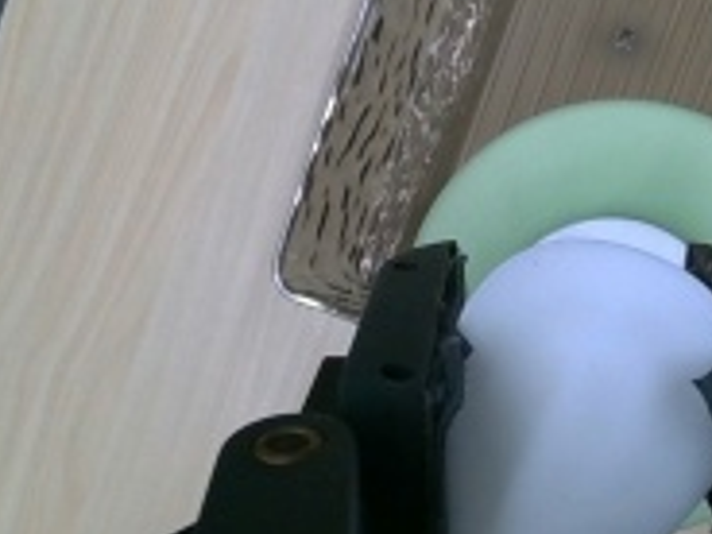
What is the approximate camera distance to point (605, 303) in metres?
0.10

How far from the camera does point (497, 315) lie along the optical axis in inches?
3.98

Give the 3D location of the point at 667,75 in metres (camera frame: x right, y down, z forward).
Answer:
(0.122, -0.076, 0.316)

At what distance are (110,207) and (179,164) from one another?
39 mm

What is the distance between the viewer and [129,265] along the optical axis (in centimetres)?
39.6

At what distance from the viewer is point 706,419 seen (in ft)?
0.29

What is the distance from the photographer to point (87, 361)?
40.5 centimetres

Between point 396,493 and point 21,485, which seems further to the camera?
point 21,485

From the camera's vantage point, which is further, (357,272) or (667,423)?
(357,272)

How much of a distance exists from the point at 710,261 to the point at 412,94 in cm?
24.5

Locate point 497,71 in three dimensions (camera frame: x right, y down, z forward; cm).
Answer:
(5.8, -7.9, 33.7)

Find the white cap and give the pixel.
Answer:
(578, 427)

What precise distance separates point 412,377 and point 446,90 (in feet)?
0.91

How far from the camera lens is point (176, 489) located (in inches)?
15.47

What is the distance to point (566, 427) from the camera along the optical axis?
89 mm

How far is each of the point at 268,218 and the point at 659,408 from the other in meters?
0.30

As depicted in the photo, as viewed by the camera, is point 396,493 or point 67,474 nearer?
point 396,493

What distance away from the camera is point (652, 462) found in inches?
3.43
